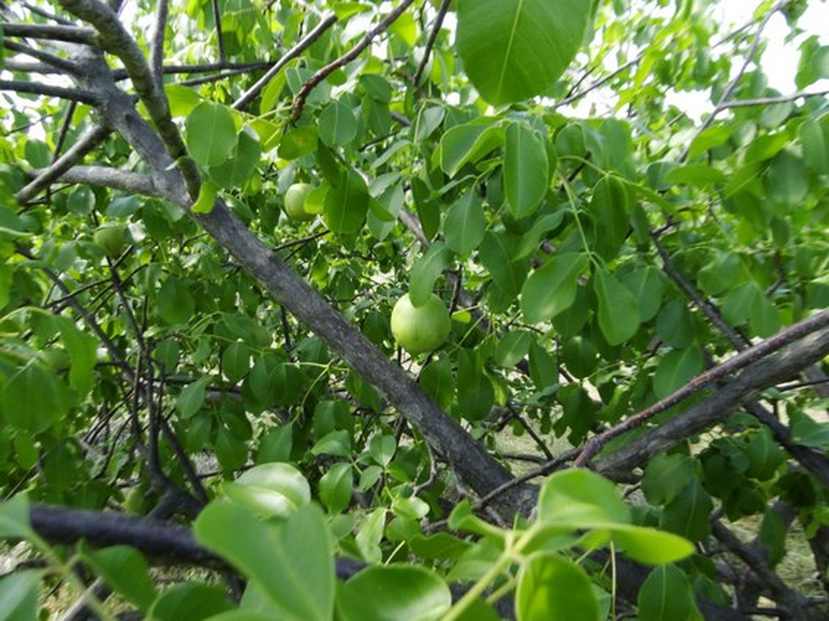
**Question:** Judging by depth only, is the thin twig seen at x=283, y=62 nearer to the viewer than the round green fruit seen at x=420, y=325?
**Answer:** yes

**Question:** Along the viewing direction, how far away is the green leaf seen at x=524, y=169?
**Answer:** 14.5 inches

**Question:** farther from camera: the spot at pixel x=609, y=153 or the tree branch seen at x=112, y=179?
**Answer:** the tree branch seen at x=112, y=179

**Question:** How do the spot at pixel x=567, y=269 and the spot at pixel x=725, y=485 compare, which is closer to the camera?
**Answer:** the spot at pixel x=567, y=269

**Question:** How far into the scene is the spot at pixel x=793, y=187, counting from the camera?
**Answer:** 16.2 inches

**Question:** Straight-line distance, the green leaf seen at x=524, y=169 to the round green fruit seen at x=420, y=325?
**Answer:** 8.0 inches

